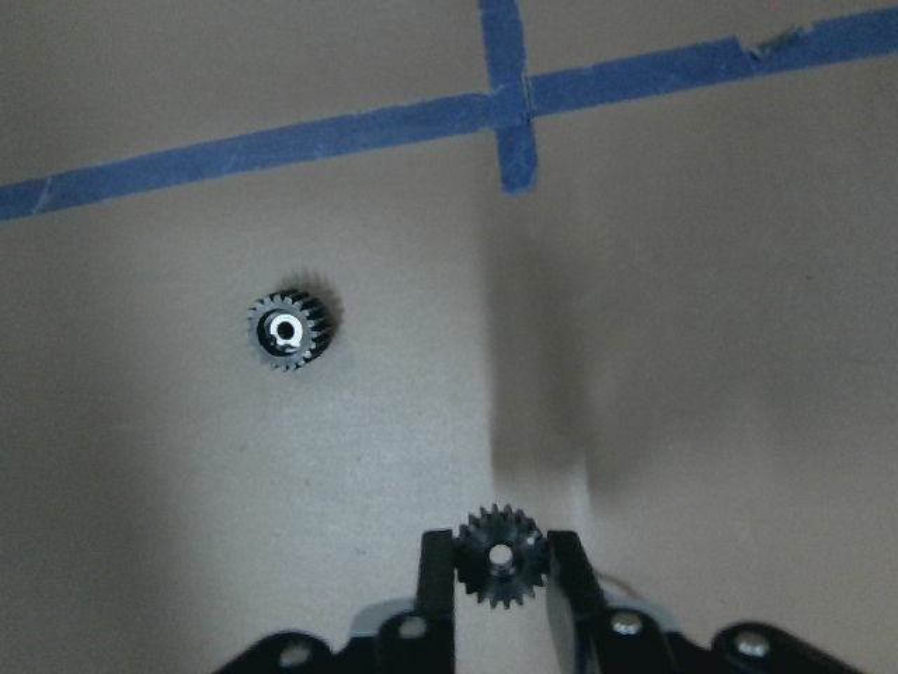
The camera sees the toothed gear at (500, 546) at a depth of 16 cm.
